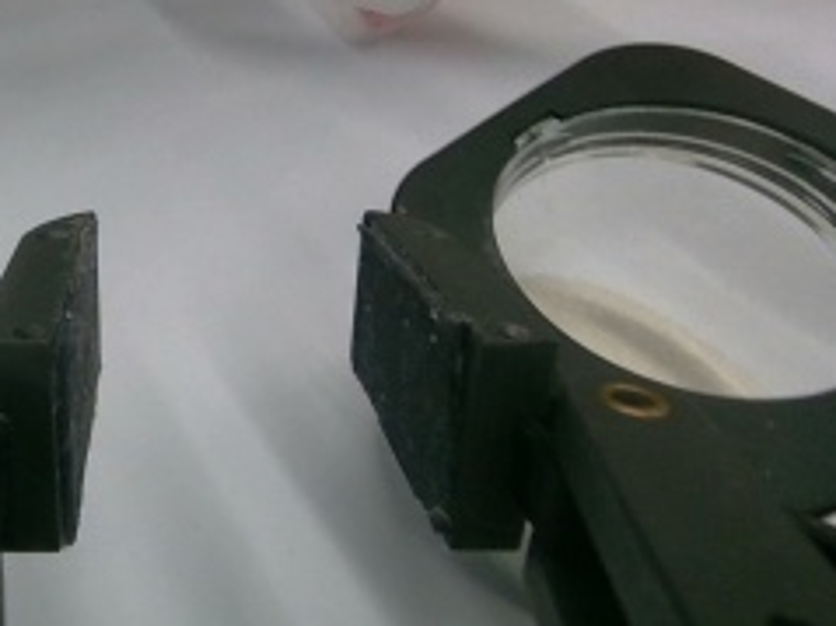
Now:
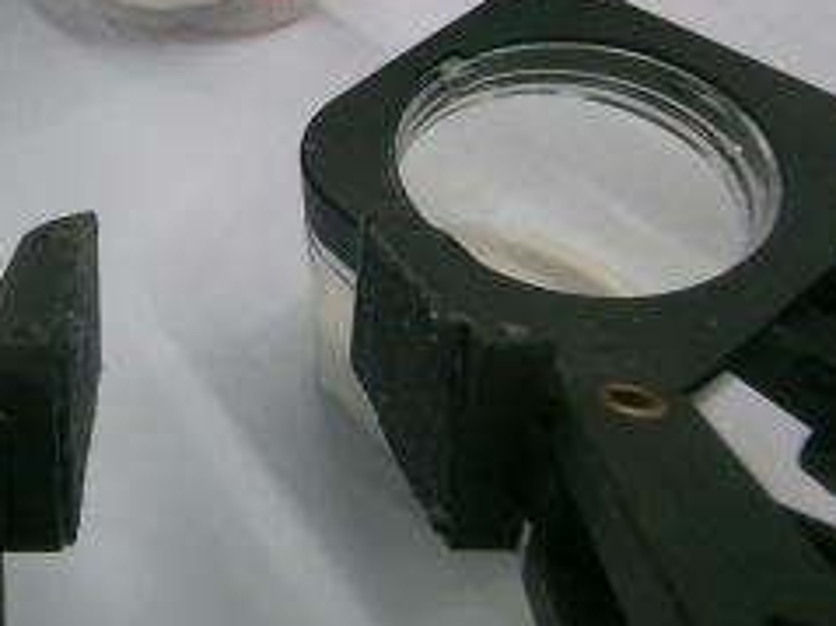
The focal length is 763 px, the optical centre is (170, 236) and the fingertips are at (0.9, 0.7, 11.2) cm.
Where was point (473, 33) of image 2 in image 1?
[573, 92]
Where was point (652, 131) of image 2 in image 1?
[760, 202]
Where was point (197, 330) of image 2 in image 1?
[250, 372]
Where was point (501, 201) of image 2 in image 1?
[579, 257]
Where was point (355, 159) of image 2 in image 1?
[445, 213]
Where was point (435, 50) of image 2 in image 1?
[531, 110]
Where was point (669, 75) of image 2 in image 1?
[787, 147]
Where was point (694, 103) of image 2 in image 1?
[812, 177]
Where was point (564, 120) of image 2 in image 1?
[665, 187]
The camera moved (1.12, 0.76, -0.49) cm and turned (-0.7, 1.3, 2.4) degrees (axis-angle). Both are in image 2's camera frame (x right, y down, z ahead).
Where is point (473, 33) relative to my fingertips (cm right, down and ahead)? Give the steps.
Same point in image 1: (573, 92)
Lens distortion: small
With the camera's turn undone = (573, 92) rotated by (0.7, -1.3, -2.4) degrees = (546, 68)
Parallax in x = 546 − 473 = 73 px
Pixels from centre = 546 − 170 = 376 px
Depth = (focal length × move right − pixels from centre × move ahead) / parallax = (763 × 1.12 − 376 × (-0.49)) / 73 = (854.56 − (-184.24)) / 73 = 1038.8 / 73 = 14.2 cm
Right of the camera = (x − centre x) × depth / focal length = (473 − 170) × 14.2 / 763 = 5.6 cm
Down from the camera = (y − centre y) × depth / focal length = (33 − 236) × 14.2 / 763 = -3.8 cm
Offset = (right, down, depth) − fingertips = (5.6, -3.8, 14.2) − (0.9, 0.7, 11.2) = (4.7, -4.5, 3.0) cm
Between the fingers? no
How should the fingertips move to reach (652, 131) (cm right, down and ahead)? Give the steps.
Same point in image 1: (760, 202)
Lens distortion: small
With the camera's turn undone = (760, 202) rotated by (0.7, -1.3, -2.4) degrees = (731, 169)
Parallax in x = 731 − 652 = 79 px
Pixels from centre = 731 − 170 = 561 px
Depth = (focal length × move right − pixels from centre × move ahead) / parallax = (763 × 1.12 − 561 × (-0.49)) / 79 = (854.56 − (-274.89)) / 79 = 1129.45 / 79 = 14.3 cm
Right of the camera = (x − centre x) × depth / focal length = (652 − 170) × 14.3 / 763 = 9.0 cm
Down from the camera = (y − centre y) × depth / focal length = (131 − 236) × 14.3 / 763 = -2.0 cm
Offset = (right, down, depth) − fingertips = (9.0, -2.0, 14.3) − (0.9, 0.7, 11.2) = (8.1, -2.7, 3.1) cm
Between the fingers? no
